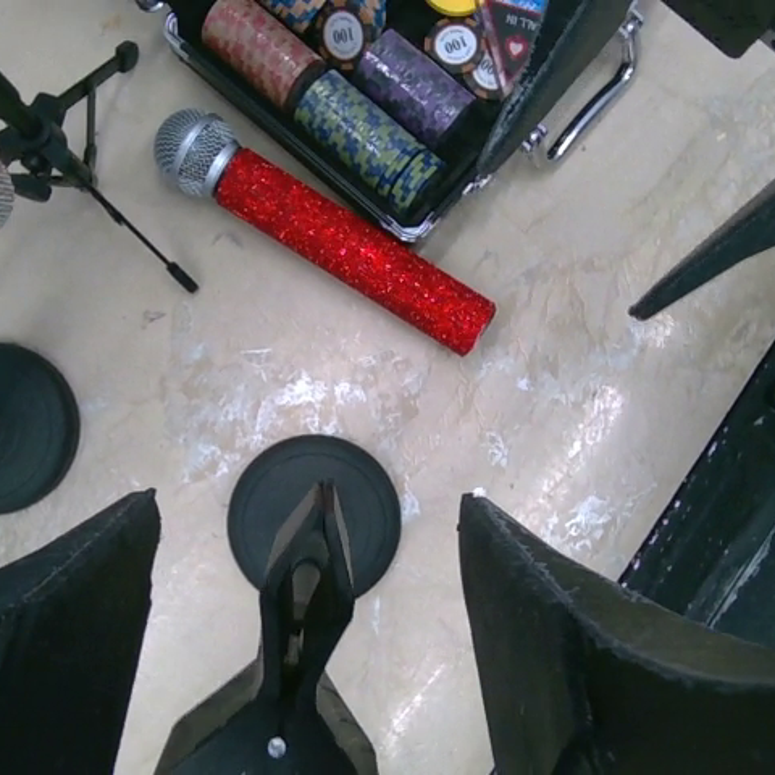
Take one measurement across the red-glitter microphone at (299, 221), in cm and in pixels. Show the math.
True span ~ 22.6 cm
Edge pixels: (160, 127), (476, 340)
Apparent span = sqrt((476 - 160)**2 + (340 - 127)**2) = 381 px
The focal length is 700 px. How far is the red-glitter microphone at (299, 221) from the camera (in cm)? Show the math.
Depth = focal length * true span / apparent span = 700 * 22.6 / 381 = 41.5 cm
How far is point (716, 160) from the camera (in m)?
0.461
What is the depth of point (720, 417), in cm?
45.4
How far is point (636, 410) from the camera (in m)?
0.453
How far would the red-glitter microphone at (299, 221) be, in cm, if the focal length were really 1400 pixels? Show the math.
Depth = focal length * true span / apparent span = 1400 * 22.6 / 381 = 83.0 cm
